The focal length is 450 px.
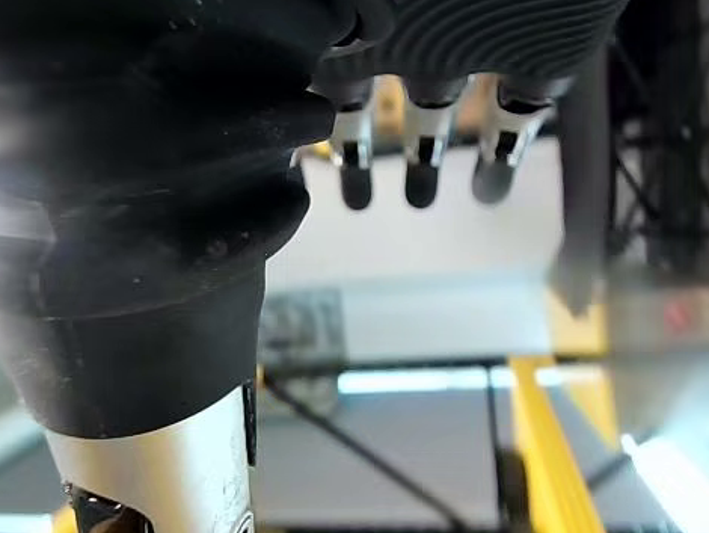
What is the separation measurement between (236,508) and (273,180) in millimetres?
72

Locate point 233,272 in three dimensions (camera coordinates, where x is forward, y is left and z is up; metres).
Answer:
(0.070, 0.018, -0.001)

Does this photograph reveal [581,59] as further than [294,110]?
Yes

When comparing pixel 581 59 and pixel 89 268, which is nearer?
pixel 89 268

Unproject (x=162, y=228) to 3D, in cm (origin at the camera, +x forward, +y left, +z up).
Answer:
(6.0, 2.5, 0.5)

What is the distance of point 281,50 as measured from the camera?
0.202ft

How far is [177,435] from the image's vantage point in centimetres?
9.1

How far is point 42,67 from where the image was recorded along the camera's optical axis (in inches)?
1.84

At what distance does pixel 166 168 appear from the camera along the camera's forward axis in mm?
54

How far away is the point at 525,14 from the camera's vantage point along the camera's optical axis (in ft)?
0.257

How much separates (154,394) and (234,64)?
0.197 ft

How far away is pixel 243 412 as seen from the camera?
10.3 cm

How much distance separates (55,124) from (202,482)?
7.3cm

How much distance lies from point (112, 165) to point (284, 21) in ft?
0.094

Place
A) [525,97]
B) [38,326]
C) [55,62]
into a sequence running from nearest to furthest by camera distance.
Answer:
[55,62]
[38,326]
[525,97]

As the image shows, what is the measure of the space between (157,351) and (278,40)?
0.055m

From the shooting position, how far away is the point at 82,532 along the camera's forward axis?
8.8 cm

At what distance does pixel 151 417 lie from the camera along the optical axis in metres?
0.086

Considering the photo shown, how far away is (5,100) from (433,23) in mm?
67

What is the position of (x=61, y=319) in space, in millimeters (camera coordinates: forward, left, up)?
(65, 41, -7)

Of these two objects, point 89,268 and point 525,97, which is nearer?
point 89,268

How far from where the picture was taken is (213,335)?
0.278 ft

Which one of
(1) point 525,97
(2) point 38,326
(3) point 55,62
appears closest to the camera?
(3) point 55,62
